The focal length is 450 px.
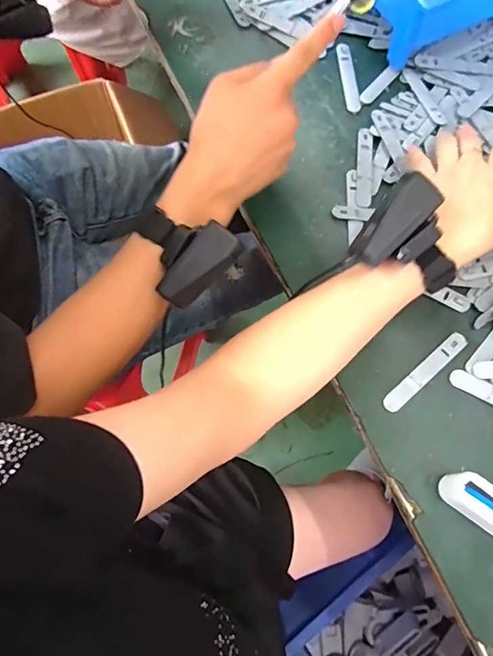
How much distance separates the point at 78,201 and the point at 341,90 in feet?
1.285

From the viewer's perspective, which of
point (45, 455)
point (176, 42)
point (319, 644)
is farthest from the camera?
point (319, 644)

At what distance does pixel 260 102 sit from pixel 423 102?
0.229 meters

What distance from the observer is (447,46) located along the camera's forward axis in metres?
0.504

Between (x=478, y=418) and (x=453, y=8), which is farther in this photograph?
(x=453, y=8)

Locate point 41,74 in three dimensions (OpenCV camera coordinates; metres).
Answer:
(-0.682, -0.846, 1.505)

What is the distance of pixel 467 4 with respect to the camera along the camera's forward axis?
451 mm

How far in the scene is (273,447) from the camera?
109.9cm

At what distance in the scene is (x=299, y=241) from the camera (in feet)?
1.463

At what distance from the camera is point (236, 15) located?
0.530 metres

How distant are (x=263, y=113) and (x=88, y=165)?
15.54 inches

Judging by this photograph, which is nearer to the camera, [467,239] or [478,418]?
[467,239]

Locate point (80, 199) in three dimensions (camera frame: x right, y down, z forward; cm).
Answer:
(-24.1, -18.8, 65.9)

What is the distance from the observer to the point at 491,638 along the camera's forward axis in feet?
1.108

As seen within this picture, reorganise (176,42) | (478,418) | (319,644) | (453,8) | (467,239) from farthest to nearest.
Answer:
(319,644) > (176,42) > (453,8) > (478,418) > (467,239)

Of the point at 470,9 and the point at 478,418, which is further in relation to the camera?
the point at 470,9

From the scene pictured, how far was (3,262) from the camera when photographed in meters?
0.481

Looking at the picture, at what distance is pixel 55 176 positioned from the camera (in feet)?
2.056

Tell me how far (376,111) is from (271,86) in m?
0.177

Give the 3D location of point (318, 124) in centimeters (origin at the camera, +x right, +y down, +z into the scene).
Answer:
(7.8, -21.9, 48.7)

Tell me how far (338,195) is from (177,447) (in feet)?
0.990

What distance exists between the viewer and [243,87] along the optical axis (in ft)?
1.156

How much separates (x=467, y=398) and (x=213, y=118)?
0.315 meters
